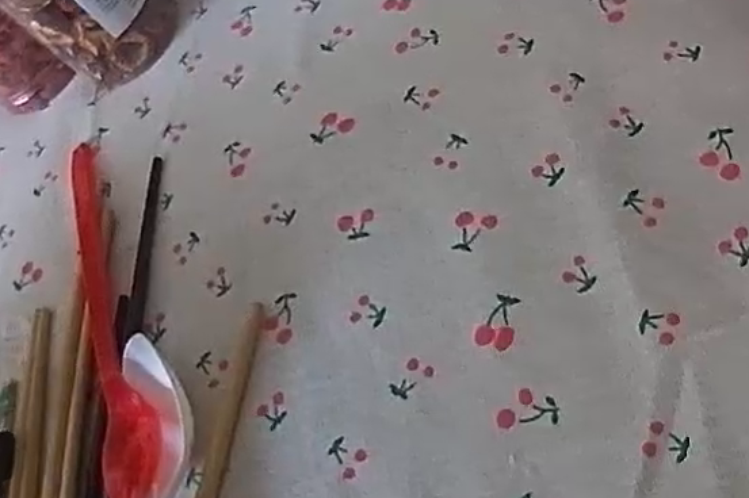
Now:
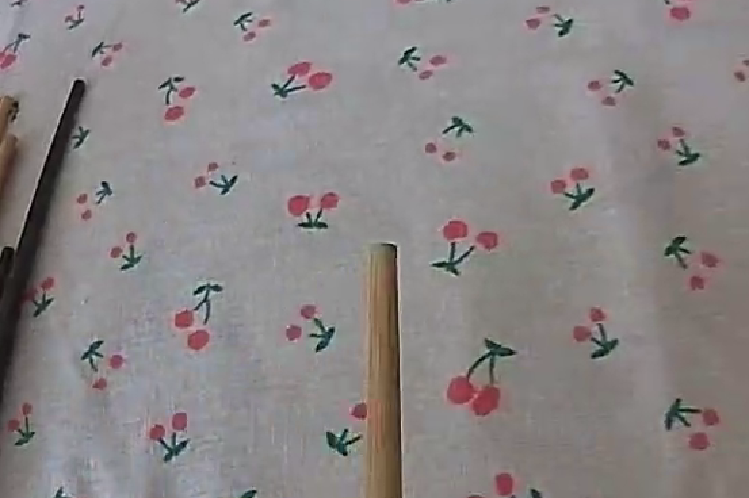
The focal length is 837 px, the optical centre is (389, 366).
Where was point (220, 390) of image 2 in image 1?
[306, 370]
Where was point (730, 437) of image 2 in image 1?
[691, 331]
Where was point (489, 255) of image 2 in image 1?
[492, 232]
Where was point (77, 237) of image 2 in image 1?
[178, 278]
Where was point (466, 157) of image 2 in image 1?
[465, 163]
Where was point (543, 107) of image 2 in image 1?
[519, 113]
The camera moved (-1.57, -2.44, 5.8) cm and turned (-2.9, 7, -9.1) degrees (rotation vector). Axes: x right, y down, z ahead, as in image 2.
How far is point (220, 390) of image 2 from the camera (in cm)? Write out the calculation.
Match in image 1: (306, 370)
Lens distortion: small
With the camera's turn undone = (306, 370) rotated by (2.9, -7, 9.1) degrees = (205, 306)
Shift in y = 306 - 390 = -84 px
Pixels from centre = 306 - 366 = -60 px
Depth = (focal length * move down - pixels from centre * move ahead) / shift = (837 * (-2.44) - (-60) * 5.8) / (-84) = (-2042.28 - (-348)) / (-84) = -1694.28 / (-84) = 20.2 cm
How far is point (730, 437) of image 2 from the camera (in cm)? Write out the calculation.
Match in image 1: (691, 331)
Lens distortion: too large to triangulate
Depth: about 16.6 cm
